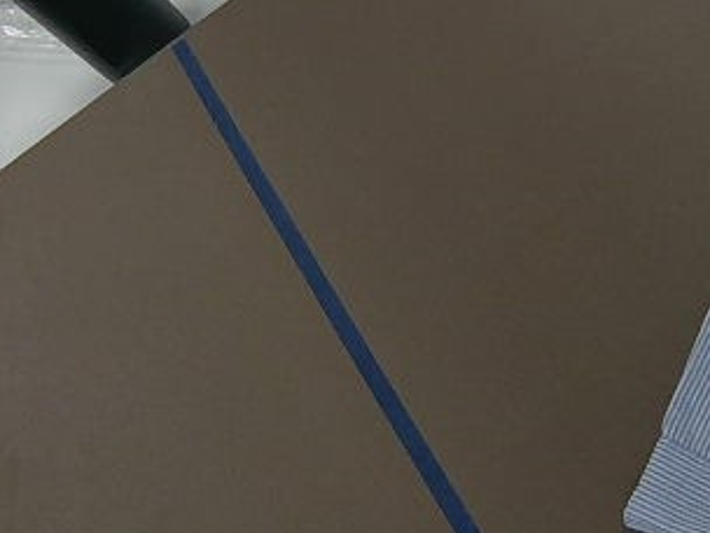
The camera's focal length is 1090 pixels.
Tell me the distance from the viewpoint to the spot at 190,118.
~0.633 m

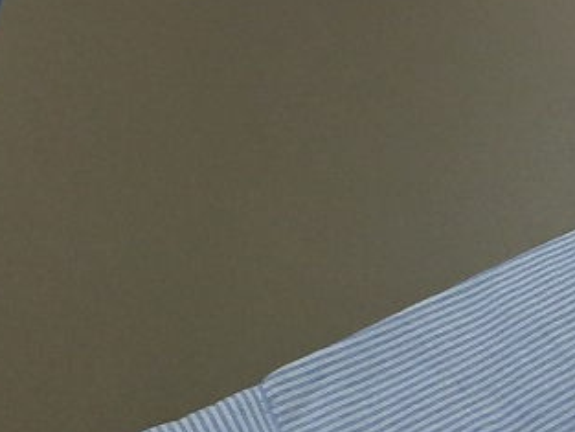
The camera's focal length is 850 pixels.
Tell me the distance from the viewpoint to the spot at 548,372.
~0.246 m

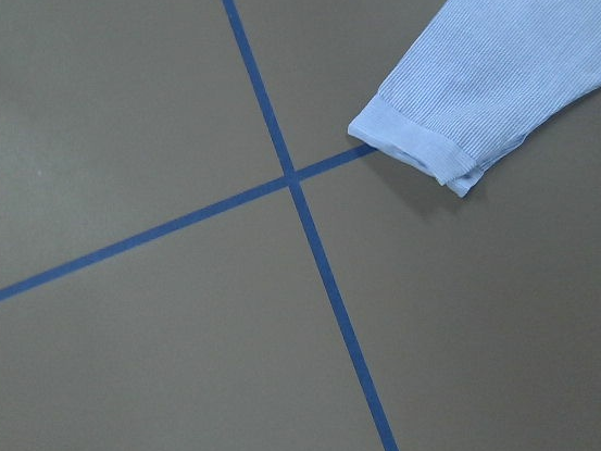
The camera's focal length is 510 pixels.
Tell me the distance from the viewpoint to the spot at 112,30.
~0.493 m

